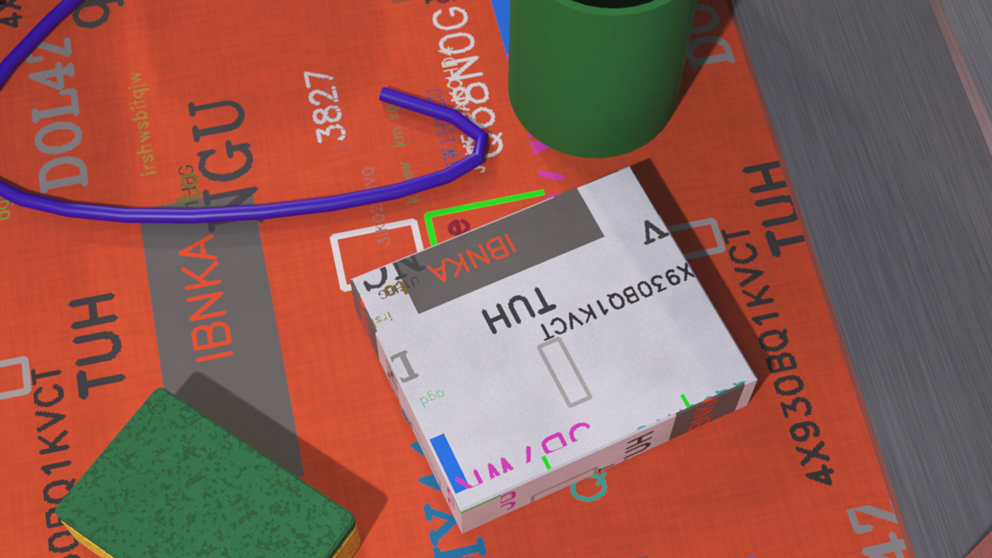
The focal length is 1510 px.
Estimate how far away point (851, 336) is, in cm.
55.8
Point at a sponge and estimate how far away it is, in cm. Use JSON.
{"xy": [198, 496], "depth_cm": 50.5}
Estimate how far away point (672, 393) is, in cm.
52.7
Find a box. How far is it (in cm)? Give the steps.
Pixel: (550, 346)
Edge pixels: (403, 408), (695, 276)
Span in pixels = √((695 − 403)² + (408 − 276)²) = 320 px
Actual span ≈ 11.6 cm
Distance = focal length × actual span / span in pixels = 1510 × 11.6 / 320 = 54.7 cm
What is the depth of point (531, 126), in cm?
60.0
